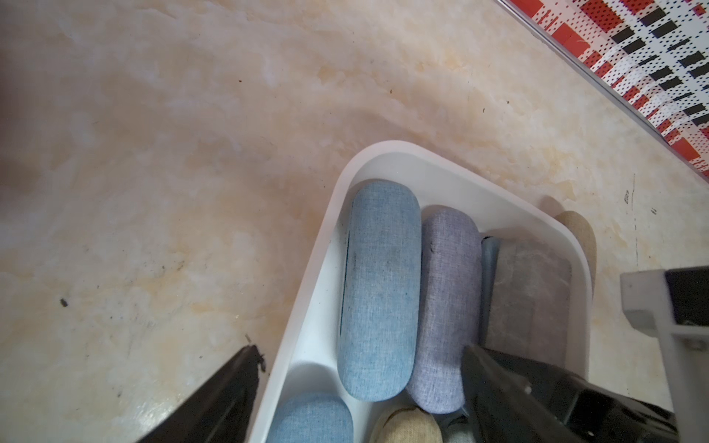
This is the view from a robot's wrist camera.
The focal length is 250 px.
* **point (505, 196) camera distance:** 20.1 cm.
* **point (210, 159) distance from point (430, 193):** 18.3 cm.
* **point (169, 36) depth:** 19.8 cm.
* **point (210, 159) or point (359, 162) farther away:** Point (210, 159).
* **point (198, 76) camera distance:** 20.1 cm.
